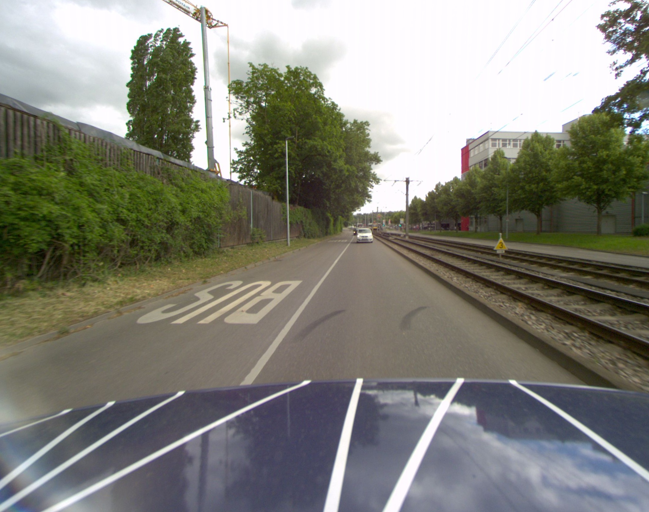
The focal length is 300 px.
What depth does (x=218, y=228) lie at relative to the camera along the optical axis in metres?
12.1

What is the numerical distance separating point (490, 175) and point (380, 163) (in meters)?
17.8

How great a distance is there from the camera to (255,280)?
10256 mm

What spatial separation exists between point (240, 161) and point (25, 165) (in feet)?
116

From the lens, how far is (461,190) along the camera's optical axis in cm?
5290

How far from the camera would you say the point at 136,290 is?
7.63 metres

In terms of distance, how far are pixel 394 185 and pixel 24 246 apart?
3605 cm

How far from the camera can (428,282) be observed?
866 cm

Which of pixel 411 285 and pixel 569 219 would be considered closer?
pixel 411 285

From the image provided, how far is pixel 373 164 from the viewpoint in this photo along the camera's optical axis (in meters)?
40.6

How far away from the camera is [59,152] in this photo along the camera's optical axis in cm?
642

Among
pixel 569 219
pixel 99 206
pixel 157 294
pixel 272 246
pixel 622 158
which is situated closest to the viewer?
pixel 99 206

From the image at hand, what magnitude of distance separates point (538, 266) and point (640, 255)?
1148cm

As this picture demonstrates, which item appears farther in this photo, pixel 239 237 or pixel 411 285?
pixel 239 237

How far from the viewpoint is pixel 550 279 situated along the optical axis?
801 centimetres

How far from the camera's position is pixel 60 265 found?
6.37 meters

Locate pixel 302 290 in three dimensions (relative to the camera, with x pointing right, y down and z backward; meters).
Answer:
(-0.52, 0.92, -8.46)

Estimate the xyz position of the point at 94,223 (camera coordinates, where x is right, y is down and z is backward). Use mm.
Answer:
(-4552, -689, -6597)

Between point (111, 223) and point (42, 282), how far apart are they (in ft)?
5.11

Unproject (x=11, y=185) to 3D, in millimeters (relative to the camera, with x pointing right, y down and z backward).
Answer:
(-4972, -1163, -5382)

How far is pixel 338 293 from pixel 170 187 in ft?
21.6

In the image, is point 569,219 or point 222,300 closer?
point 222,300

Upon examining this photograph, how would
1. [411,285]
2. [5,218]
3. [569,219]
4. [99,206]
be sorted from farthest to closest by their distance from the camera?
[569,219], [411,285], [99,206], [5,218]
